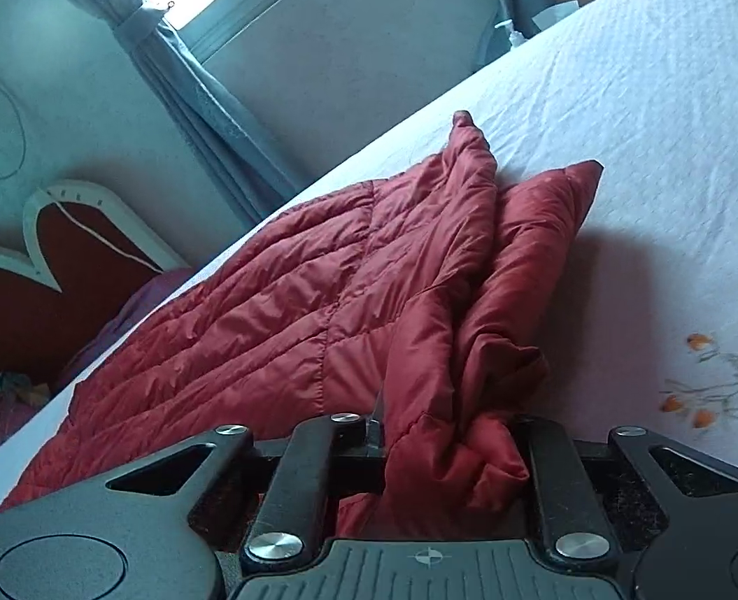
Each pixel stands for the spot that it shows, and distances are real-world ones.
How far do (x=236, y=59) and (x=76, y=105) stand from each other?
1.586 ft

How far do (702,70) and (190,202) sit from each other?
1.355m

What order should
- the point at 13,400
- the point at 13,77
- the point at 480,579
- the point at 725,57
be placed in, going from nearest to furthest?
the point at 480,579 < the point at 725,57 < the point at 13,77 < the point at 13,400

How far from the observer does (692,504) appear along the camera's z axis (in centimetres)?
5.9

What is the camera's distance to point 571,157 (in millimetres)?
277

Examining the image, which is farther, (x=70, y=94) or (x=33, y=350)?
(x=33, y=350)

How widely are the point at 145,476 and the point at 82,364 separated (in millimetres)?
1756

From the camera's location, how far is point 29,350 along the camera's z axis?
5.182 feet

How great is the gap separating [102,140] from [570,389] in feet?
4.724

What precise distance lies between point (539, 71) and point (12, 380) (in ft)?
6.230

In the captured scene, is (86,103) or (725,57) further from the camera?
(86,103)

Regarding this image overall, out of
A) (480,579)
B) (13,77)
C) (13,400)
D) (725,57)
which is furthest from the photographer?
(13,400)

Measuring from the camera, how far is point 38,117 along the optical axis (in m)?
1.210

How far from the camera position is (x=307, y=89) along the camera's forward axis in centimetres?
125.5

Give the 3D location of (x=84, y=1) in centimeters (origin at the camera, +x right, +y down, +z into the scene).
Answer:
(-67.4, -65.6, 92.2)

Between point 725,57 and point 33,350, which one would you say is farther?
point 33,350

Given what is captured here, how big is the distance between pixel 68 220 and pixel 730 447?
158.7cm

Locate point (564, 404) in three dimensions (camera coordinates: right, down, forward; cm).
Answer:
(7.5, 4.2, 19.1)

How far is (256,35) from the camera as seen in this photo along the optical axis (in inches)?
45.89

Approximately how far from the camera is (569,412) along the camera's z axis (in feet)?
0.616

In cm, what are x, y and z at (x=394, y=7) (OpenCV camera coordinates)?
(4.6, -71.8, 114.4)

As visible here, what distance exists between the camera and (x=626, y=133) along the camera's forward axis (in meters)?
0.258

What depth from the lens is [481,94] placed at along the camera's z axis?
39.7 centimetres
